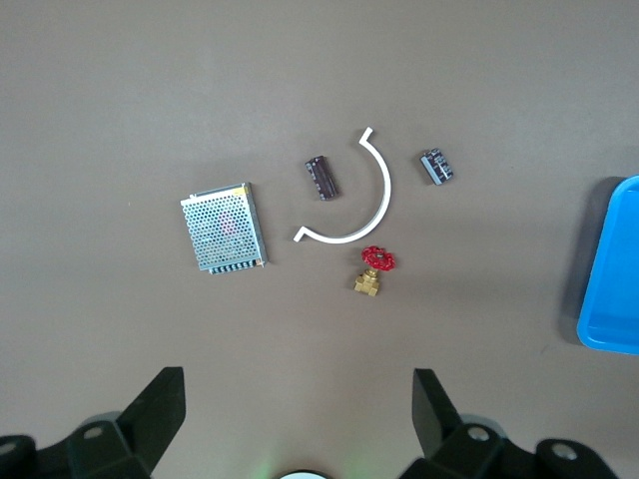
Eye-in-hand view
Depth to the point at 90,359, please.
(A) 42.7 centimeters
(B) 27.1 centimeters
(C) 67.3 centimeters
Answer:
(C) 67.3 centimeters
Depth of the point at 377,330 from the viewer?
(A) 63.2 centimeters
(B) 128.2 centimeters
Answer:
(A) 63.2 centimeters
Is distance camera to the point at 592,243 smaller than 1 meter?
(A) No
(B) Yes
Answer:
(B) Yes
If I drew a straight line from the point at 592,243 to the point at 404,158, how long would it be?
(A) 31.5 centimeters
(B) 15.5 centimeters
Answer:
(A) 31.5 centimeters
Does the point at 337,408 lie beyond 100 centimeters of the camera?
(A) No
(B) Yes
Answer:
(A) No
